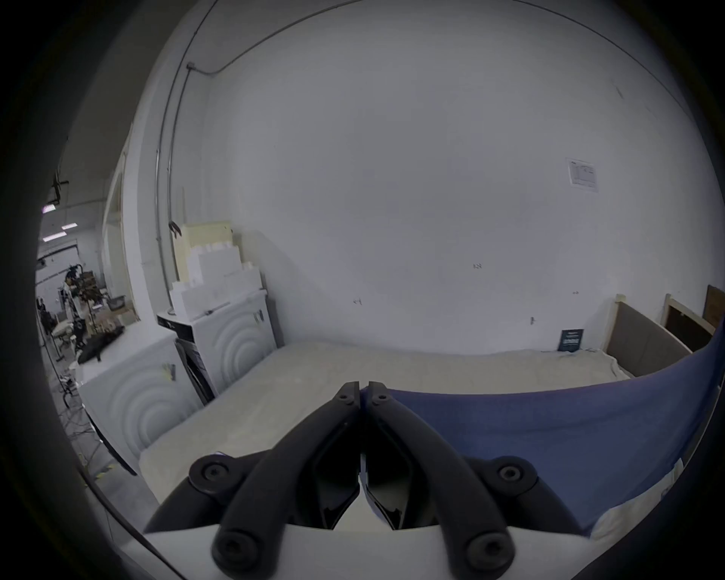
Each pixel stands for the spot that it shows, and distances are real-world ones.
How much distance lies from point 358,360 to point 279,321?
2.329ft

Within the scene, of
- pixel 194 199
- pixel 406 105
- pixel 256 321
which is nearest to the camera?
pixel 406 105

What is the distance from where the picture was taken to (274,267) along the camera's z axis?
1.334 meters

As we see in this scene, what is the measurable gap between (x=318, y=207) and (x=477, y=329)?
1081 mm

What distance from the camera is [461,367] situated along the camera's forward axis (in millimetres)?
910

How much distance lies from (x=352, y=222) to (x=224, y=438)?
1.130m

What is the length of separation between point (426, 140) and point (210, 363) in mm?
1517

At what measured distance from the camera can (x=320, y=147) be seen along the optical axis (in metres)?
1.013

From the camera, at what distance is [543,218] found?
0.745 metres

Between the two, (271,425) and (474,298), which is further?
(474,298)

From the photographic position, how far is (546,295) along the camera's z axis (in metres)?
0.830

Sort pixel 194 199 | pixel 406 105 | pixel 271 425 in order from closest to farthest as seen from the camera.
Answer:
pixel 271 425 < pixel 406 105 < pixel 194 199

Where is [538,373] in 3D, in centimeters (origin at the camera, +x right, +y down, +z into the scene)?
(80.1, 38.0, 71.6)

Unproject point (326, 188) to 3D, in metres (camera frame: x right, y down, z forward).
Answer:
(-0.199, -0.554, 1.072)

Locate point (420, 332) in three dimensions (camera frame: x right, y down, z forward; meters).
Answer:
(0.306, 0.224, 1.115)

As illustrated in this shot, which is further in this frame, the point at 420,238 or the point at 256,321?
the point at 256,321

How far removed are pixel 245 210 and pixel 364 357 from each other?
125.5 cm

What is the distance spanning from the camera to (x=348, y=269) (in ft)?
3.808

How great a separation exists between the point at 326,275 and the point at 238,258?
54.8cm

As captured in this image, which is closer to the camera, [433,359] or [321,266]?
[433,359]

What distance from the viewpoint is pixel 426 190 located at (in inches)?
36.00

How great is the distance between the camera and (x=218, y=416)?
0.640 m

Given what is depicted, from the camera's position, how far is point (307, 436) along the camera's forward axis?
0.203 feet
